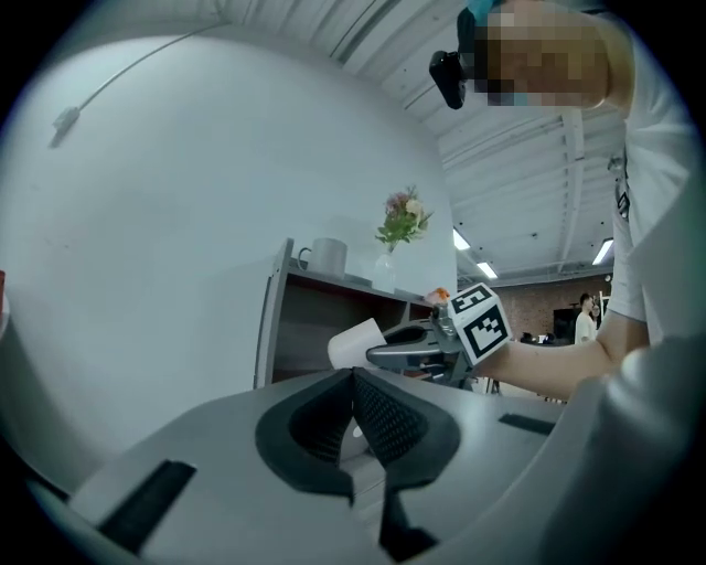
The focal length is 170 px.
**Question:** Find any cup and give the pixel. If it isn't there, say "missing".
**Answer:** x=355, y=344

